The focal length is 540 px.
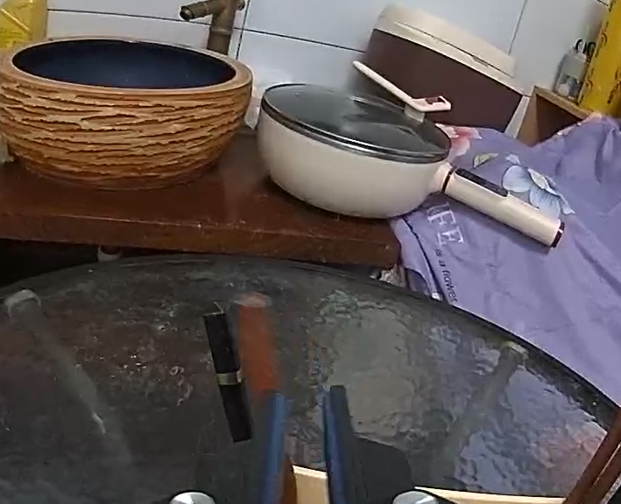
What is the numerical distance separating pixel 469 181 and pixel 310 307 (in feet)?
1.021

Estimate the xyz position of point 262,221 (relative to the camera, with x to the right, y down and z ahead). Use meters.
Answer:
(-0.061, -0.039, 0.684)

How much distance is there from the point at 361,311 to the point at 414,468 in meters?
0.209

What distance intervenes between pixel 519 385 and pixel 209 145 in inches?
18.81

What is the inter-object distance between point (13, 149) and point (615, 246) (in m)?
0.904

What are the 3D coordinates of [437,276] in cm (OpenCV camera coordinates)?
(17.4, 3.3, 72.5)

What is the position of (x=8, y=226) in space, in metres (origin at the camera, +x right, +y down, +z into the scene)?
(-0.365, -0.033, 0.578)

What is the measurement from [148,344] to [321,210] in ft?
1.207

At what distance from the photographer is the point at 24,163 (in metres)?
0.649

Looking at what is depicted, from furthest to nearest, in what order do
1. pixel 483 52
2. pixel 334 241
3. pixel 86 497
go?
1. pixel 483 52
2. pixel 334 241
3. pixel 86 497

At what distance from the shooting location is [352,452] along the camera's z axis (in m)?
0.094

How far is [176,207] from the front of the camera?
26.20 inches

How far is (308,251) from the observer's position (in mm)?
690

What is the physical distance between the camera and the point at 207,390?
421 millimetres

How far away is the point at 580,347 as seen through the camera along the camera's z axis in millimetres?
653

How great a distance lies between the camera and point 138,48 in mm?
851

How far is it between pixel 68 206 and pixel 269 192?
284mm

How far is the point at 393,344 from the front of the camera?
530mm

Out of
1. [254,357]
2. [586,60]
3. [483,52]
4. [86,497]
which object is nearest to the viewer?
[254,357]

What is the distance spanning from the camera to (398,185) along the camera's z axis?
69.9cm

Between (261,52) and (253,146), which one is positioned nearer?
(253,146)

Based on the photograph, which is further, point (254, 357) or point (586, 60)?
point (586, 60)
